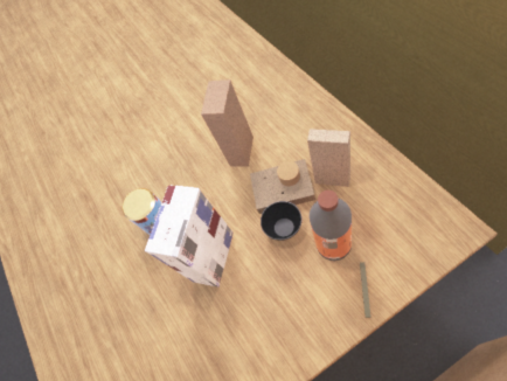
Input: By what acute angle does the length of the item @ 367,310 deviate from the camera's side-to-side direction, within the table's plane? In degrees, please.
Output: Approximately 89°
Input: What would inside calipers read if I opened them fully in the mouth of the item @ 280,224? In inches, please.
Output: Approximately 3.2 inches
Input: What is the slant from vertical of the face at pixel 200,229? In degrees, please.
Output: Approximately 0°
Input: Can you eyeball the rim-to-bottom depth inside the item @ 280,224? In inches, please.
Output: Approximately 1.6 inches
